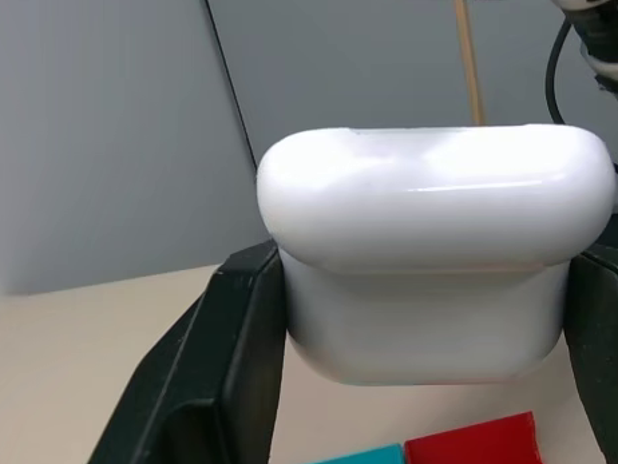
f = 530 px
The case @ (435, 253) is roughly 5 cm across.
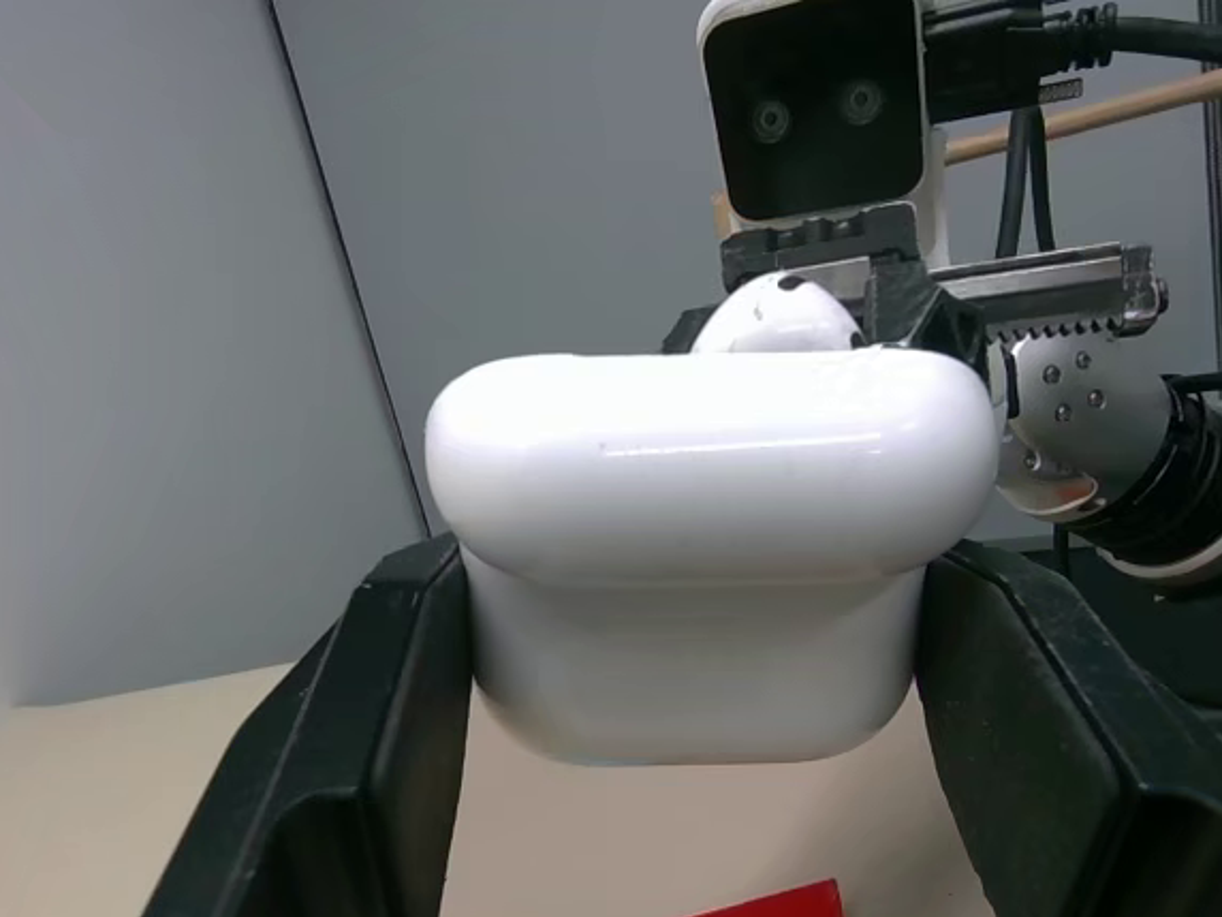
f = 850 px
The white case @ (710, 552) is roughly 5 cm across.
